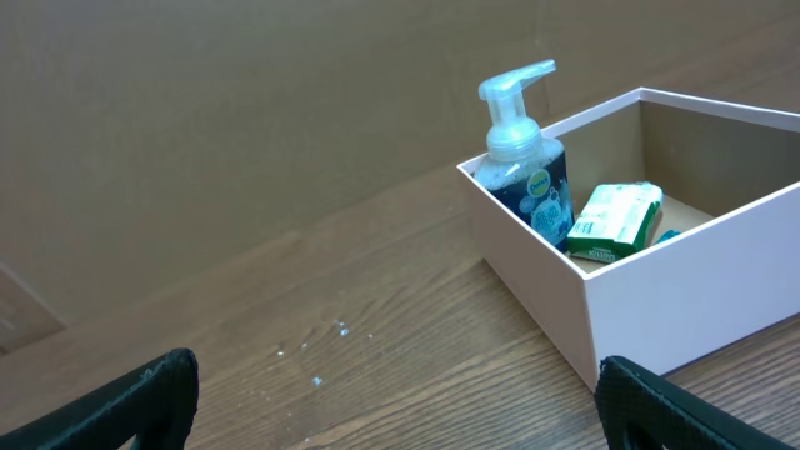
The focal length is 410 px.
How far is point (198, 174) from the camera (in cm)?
54.9
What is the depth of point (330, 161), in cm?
58.9
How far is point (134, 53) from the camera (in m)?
0.469
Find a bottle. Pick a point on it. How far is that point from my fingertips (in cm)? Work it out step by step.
Where the fingertips would meet: pixel (398, 370), depth ≈ 9.5 cm
Bottle: pixel (520, 174), depth ≈ 31.6 cm
Ahead = object depth - fingertip depth = 31.6 - 9.5 = 22.1 cm
Right of the fingertips ≈ 9.3 cm
Down from the fingertips ≈ -7.4 cm
Distance = √(ahead² + right² + down²) = √(22.1² + 9.3² + (-7.4)²) = 25.1 cm
